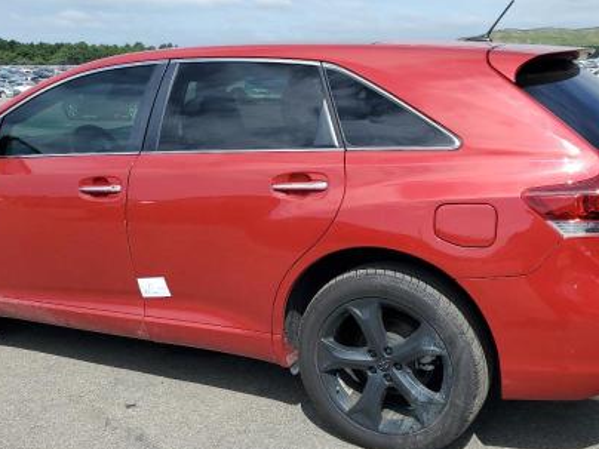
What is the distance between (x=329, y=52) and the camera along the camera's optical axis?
3.49 meters

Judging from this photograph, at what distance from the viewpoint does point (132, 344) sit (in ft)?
15.3

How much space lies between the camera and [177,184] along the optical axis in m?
3.59

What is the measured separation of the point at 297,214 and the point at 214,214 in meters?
0.40

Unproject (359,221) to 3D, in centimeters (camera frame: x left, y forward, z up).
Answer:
(-23, 317, 1)

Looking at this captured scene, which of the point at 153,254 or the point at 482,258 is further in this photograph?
the point at 153,254

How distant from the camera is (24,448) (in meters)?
3.40

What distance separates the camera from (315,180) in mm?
3298

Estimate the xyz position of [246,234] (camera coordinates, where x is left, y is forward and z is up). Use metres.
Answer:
(0.22, 3.43, -0.04)

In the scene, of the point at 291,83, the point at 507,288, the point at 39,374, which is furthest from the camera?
the point at 39,374

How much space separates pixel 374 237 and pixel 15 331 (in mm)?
2796

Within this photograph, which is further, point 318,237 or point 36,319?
point 36,319

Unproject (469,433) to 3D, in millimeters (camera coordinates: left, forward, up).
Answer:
(-733, 3494, -903)

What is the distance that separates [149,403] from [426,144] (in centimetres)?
182

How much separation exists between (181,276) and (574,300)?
1699 mm

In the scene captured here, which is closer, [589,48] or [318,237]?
[318,237]

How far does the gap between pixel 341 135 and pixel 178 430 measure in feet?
4.84

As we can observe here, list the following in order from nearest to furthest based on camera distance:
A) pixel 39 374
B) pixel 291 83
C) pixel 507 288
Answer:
1. pixel 507 288
2. pixel 291 83
3. pixel 39 374

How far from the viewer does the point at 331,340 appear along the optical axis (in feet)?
11.0

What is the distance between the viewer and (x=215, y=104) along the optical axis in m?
3.67

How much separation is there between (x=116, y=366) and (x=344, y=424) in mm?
1514

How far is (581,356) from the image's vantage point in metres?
2.96

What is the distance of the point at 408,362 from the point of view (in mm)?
3215
